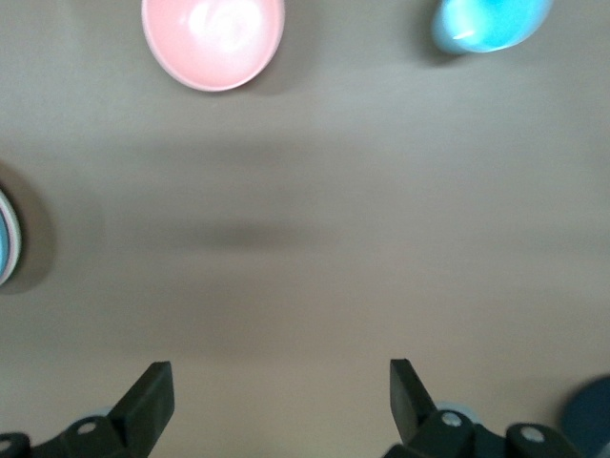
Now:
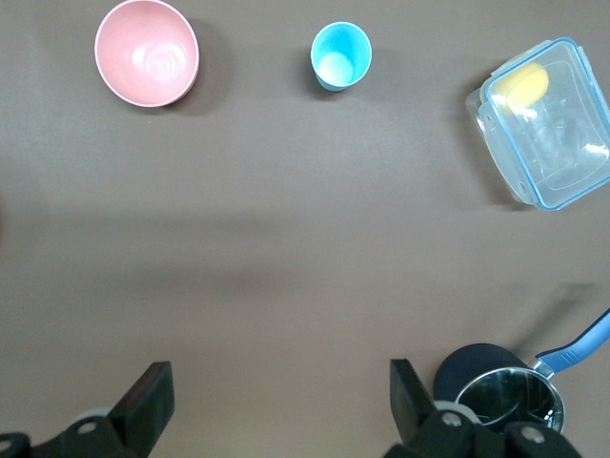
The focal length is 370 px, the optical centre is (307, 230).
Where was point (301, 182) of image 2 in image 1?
[411, 179]
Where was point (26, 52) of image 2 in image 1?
[58, 21]
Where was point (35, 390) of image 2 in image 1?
[110, 404]
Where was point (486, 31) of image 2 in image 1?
out of view
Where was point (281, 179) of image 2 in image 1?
[385, 176]
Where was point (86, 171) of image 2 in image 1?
[142, 170]
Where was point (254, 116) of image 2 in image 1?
[351, 94]
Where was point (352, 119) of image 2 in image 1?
[486, 93]
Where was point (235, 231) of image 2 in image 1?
[325, 241]
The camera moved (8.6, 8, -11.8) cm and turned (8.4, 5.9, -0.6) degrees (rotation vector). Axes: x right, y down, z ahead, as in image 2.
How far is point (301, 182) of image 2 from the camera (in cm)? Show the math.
Match in image 1: (411, 179)
Lens distortion: small
With the camera's turn undone = (411, 179) rotated by (-8.4, -5.9, 0.6) degrees = (370, 235)
Parallax in x = 370 - 301 = 69 px
Pixels from centre = 370 - 307 = 63 px
Depth = (focal length × move right - pixels from centre × move ahead) / parallax = (370 × 8.6 - 63 × (-11.8)) / 69 = (3182 - (-743.4)) / 69 = 3925.4 / 69 = 56.9 cm
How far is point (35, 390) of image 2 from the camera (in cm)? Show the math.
Match in image 1: (110, 404)
Lens distortion: small
With the camera's turn undone = (110, 404) rotated by (-8.4, -5.9, 0.6) degrees = (35, 488)
Parallax in y = 488 - 390 = 98 px
Pixels from centre = 488 - 230 = 258 px
Depth = (focal length × move down - pixels from centre × move ahead) / parallax = (370 × 8 - 258 × (-11.8)) / 98 = (2960 - (-3044.4)) / 98 = 6004.4 / 98 = 61.3 cm
